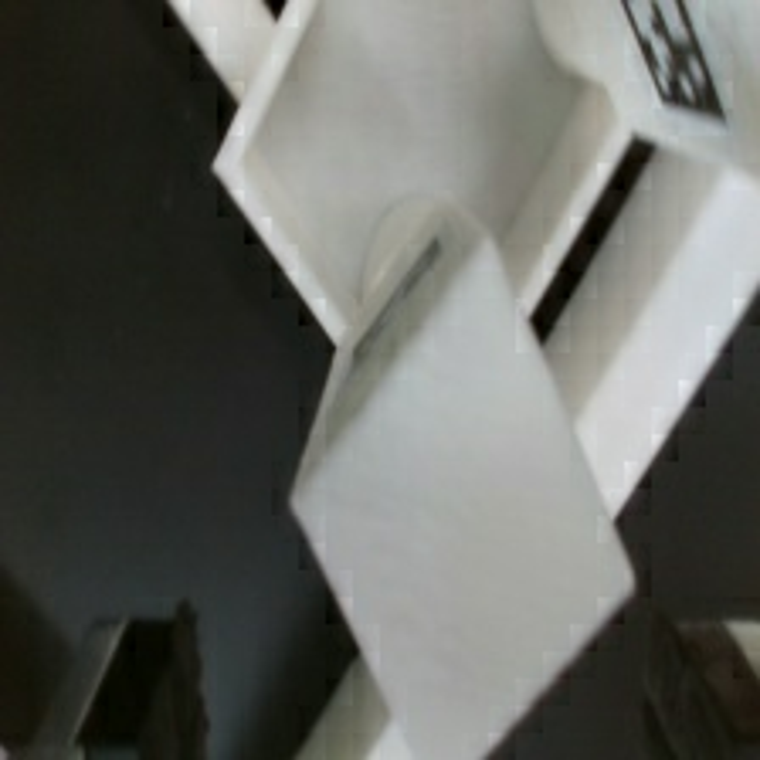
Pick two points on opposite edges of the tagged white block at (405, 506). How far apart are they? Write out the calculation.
Actual size ≈ 3.3 cm
Edges: (313, 545), (573, 437)
Size in the image = √((573 − 313)² + (545 − 437)²) = 282 px
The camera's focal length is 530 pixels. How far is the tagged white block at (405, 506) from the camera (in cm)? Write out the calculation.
Distance = focal length × actual size ÷ size in the image = 530 × 3.3 ÷ 282 = 6.2 cm
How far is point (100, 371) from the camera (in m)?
0.158
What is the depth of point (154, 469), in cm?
16.5
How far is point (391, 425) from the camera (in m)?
0.064
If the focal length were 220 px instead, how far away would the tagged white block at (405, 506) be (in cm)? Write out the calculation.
Distance = focal length × actual size ÷ size in the image = 220 × 3.3 ÷ 282 = 2.6 cm
